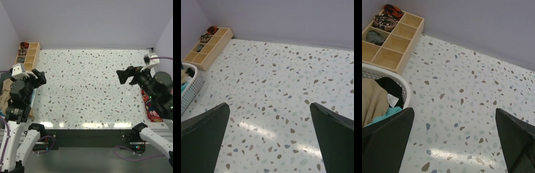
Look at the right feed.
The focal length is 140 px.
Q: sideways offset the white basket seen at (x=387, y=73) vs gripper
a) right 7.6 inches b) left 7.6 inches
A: b)
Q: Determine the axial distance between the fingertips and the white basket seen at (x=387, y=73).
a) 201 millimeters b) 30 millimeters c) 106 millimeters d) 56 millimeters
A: a)
